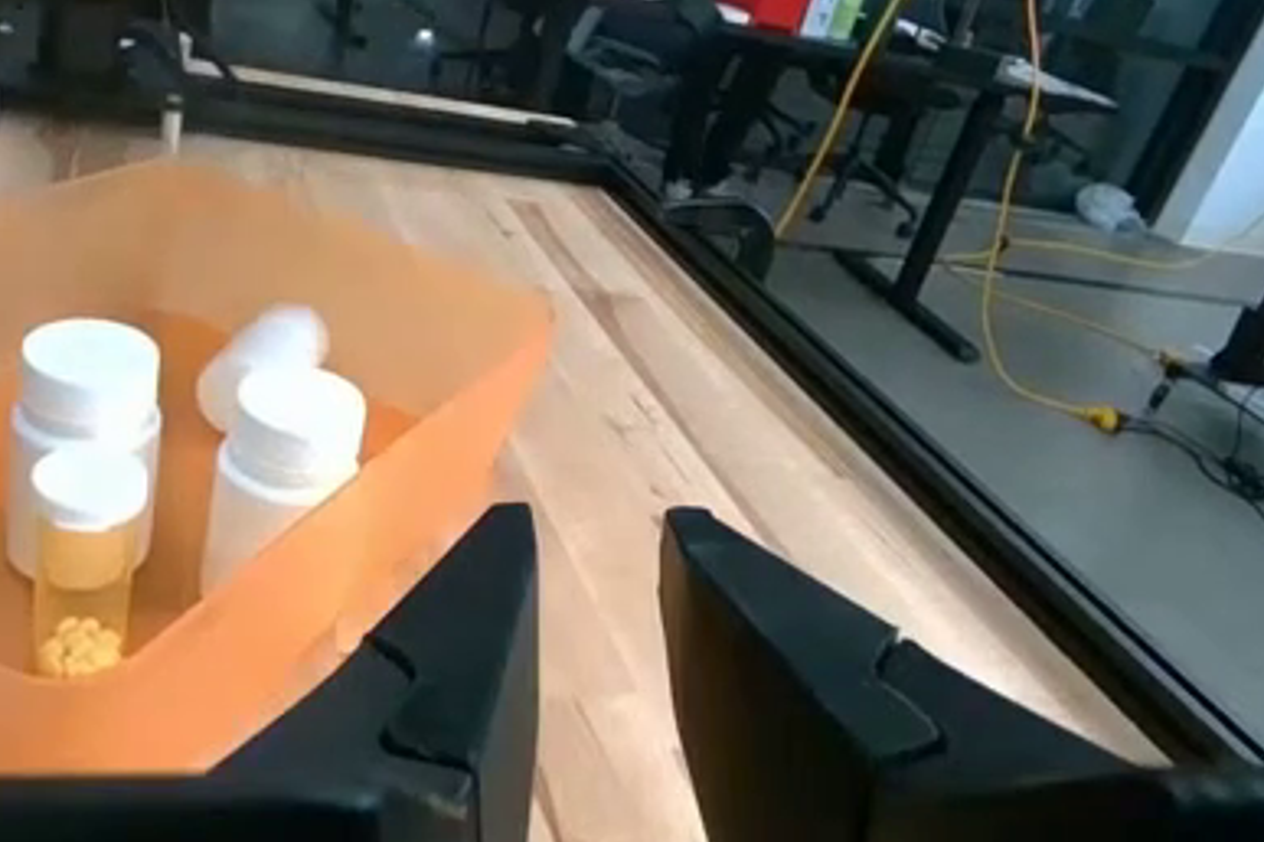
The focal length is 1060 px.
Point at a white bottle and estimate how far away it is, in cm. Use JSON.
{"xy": [292, 445], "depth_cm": 27.4}
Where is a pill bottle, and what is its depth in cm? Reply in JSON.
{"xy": [89, 487], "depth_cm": 24.8}
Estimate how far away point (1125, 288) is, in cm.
398.5
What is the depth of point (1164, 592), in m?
2.21
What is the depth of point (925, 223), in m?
3.31
